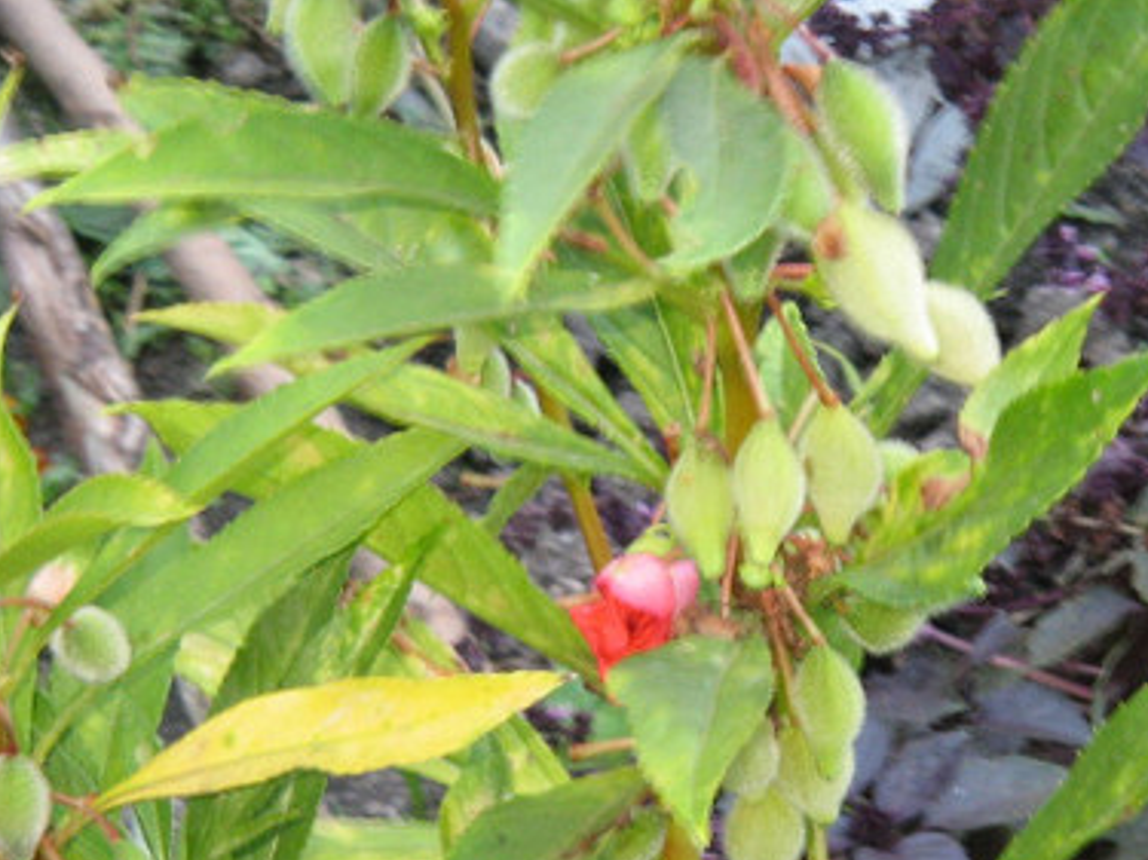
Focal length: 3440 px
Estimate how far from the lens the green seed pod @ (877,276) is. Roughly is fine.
399 millimetres
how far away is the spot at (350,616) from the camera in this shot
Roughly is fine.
501 millimetres
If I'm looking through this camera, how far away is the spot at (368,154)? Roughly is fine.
408 millimetres
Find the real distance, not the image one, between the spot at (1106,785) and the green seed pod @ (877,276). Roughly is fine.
101 millimetres
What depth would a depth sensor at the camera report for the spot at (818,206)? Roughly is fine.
398 millimetres
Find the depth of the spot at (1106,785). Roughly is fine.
473 millimetres
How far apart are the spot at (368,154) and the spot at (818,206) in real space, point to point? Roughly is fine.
55 millimetres
